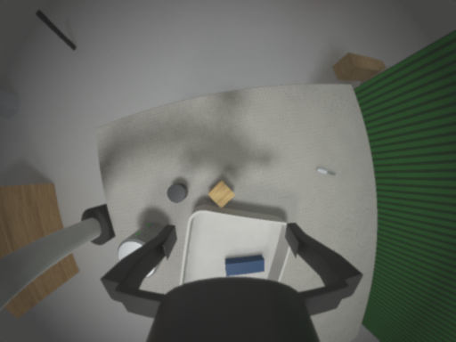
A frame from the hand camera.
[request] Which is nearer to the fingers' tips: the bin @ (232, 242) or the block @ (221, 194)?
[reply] The block.
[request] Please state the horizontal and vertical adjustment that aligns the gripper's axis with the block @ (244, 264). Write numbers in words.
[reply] Three centimetres right / seventeen centimetres down.
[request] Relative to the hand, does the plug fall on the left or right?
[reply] Right.
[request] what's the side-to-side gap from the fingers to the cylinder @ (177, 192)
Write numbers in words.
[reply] Ten centimetres left.
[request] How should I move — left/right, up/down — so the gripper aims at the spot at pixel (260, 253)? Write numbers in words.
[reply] Seven centimetres right / sixteen centimetres down.
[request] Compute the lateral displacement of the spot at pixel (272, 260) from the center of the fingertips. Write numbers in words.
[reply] Ten centimetres right.
